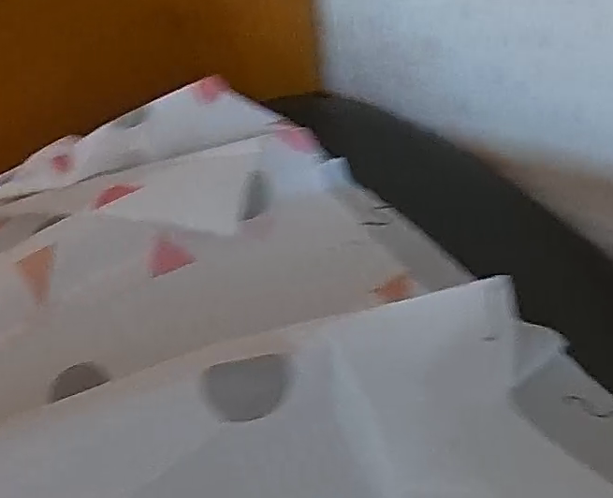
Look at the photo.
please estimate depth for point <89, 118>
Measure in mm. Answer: 398
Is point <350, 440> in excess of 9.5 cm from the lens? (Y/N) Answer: Y
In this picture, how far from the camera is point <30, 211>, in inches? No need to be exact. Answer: 13
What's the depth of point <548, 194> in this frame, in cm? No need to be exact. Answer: 36
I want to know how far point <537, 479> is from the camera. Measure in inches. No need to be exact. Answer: 8
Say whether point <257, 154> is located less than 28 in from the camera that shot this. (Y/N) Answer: Y
